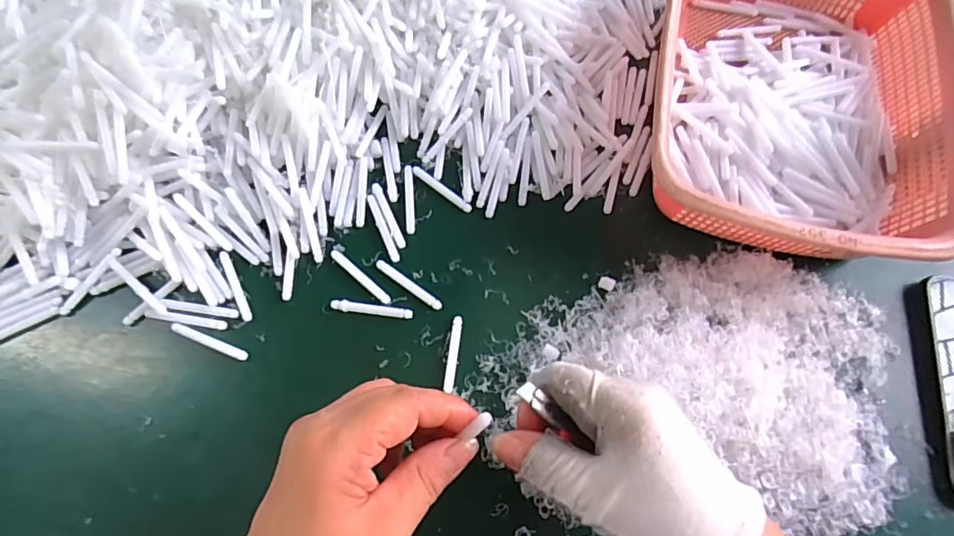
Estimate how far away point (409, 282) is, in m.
0.385
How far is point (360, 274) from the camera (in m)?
0.387
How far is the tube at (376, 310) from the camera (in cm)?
37.9
